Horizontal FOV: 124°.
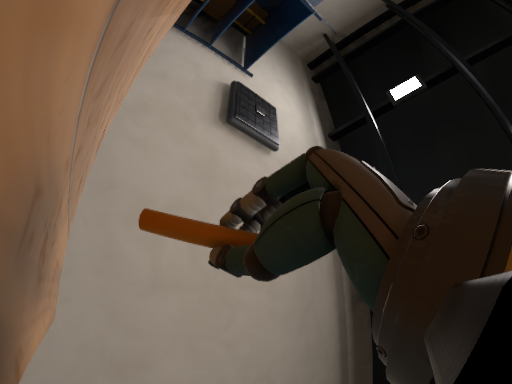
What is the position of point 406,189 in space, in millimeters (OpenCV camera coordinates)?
(3032, -50, 4083)

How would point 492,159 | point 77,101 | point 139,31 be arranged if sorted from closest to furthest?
point 77,101 < point 139,31 < point 492,159

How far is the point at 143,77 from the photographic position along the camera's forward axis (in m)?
2.180

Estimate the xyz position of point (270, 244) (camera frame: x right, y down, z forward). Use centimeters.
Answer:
(0.5, 2.0, 8.6)

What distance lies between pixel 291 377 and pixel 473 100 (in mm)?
5907

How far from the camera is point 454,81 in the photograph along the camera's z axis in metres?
3.601

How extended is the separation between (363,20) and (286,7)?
12.813 ft

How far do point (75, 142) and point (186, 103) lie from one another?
8.857 feet

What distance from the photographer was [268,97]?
398.7 cm

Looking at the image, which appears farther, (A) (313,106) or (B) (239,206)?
(A) (313,106)

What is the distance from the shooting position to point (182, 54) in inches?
109.71

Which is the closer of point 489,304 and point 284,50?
point 489,304

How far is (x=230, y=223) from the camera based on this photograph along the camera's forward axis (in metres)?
0.150

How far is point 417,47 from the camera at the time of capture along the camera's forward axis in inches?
178.48

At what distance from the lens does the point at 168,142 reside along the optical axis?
2.145 m

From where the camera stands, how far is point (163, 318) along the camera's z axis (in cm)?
149.2

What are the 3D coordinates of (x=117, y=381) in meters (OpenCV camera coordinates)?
(-0.939, 1.285, 1.031)

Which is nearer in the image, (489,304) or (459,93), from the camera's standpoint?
(489,304)

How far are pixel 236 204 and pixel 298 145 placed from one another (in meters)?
4.048

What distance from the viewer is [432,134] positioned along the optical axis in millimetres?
3886

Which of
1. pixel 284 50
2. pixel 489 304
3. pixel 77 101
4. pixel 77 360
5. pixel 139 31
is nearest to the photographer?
pixel 489 304

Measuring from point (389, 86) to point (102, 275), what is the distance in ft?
22.135

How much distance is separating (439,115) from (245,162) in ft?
14.444
